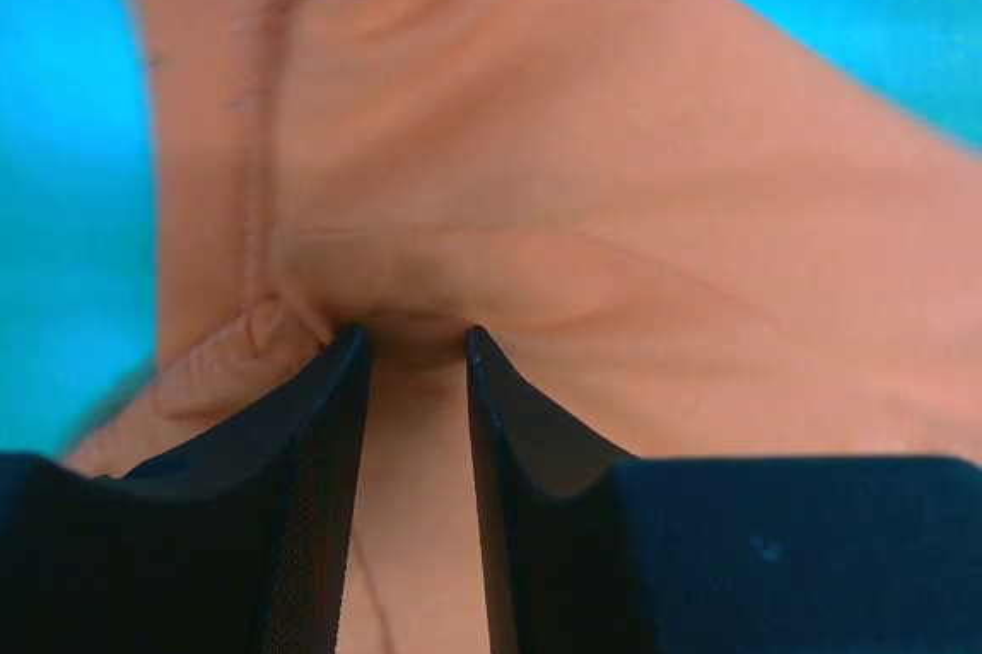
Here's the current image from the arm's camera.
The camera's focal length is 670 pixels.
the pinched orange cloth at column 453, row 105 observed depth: 5.5 inches
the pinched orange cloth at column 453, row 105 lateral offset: right: 0.3 inches
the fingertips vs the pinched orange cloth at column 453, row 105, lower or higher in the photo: lower
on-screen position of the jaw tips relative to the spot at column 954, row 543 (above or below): above
